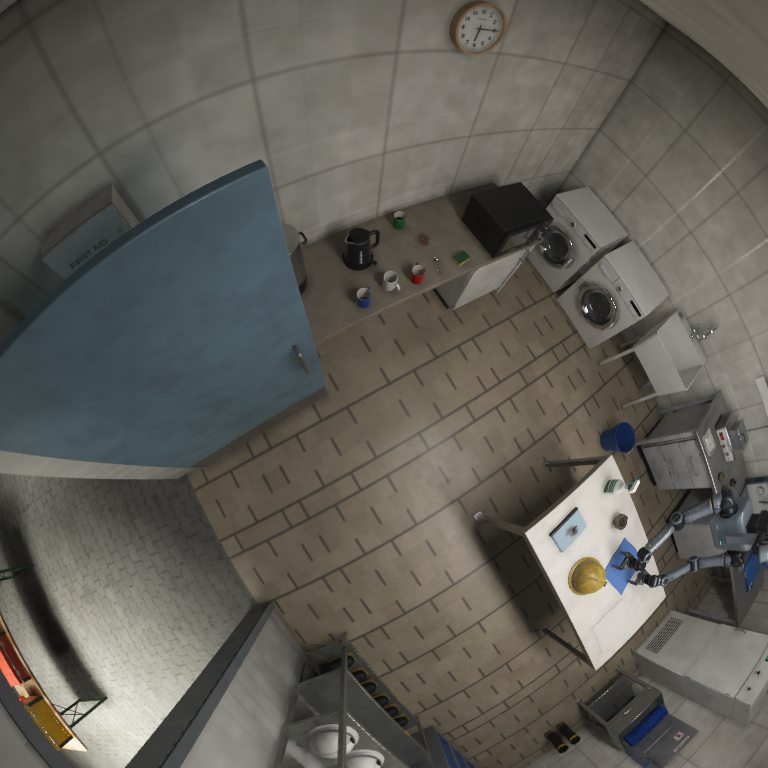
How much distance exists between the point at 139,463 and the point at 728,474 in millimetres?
4430

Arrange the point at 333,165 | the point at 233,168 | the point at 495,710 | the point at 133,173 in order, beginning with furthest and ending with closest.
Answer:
the point at 495,710, the point at 333,165, the point at 233,168, the point at 133,173

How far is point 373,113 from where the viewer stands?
3.894ft

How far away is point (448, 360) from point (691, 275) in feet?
7.739

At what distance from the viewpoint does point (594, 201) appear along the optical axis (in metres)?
2.344

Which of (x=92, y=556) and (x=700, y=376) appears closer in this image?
(x=92, y=556)

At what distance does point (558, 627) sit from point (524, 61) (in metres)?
4.197

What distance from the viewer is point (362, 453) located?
2473 mm

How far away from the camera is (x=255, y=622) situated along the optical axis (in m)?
1.727

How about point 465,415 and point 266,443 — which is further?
point 465,415

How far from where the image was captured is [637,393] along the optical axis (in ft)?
9.314

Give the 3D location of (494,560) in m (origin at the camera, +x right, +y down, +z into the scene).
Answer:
(0.889, 1.419, 2.341)

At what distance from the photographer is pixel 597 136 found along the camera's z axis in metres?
1.971

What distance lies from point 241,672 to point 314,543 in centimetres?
114.9

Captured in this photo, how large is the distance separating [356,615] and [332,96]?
3.171 metres

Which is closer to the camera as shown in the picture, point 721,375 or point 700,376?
point 721,375

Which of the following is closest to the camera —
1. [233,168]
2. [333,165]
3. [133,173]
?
[133,173]

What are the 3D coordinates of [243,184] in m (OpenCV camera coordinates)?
(-0.282, -0.401, 0.550)

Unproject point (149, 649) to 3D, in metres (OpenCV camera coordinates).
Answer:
(-2.126, 2.407, 1.815)

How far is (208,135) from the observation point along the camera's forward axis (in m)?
0.894

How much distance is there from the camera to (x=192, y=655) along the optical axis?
187.6 centimetres

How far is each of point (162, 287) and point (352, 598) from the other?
95.56 inches

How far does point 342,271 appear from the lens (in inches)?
72.91
